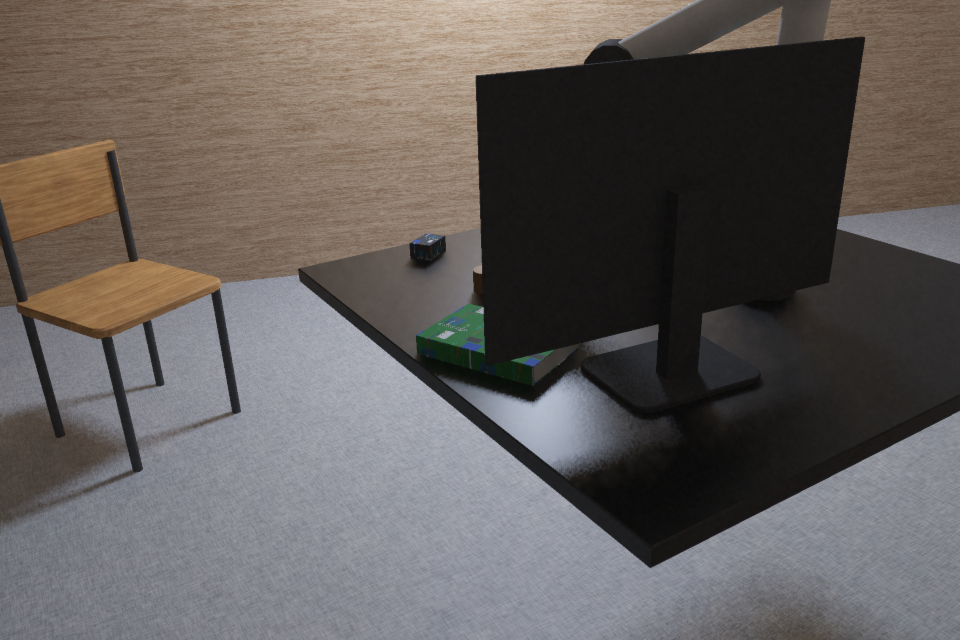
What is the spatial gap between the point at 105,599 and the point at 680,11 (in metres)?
1.765

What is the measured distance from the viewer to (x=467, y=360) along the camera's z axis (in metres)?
1.257

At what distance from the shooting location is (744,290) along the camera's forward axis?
4.022ft

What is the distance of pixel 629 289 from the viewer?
1.133 metres

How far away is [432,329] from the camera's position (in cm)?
131.7

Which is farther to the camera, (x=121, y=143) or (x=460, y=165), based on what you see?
(x=460, y=165)

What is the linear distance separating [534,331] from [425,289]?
501 mm

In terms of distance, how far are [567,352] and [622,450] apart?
0.266 meters

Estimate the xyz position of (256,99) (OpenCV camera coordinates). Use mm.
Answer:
(-939, -926, 3519)

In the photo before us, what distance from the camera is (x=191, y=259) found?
12.219 feet

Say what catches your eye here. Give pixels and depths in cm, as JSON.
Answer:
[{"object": "box", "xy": [427, 247], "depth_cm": 167.9}]

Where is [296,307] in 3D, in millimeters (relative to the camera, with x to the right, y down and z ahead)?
(-769, -52, 3512)

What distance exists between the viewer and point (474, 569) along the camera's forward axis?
2.006 m

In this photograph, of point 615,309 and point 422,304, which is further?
point 422,304

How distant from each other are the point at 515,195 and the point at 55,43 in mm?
2985

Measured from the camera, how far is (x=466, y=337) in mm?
1286

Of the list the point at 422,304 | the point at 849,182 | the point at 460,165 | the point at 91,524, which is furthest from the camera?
the point at 849,182

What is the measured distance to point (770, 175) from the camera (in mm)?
1167
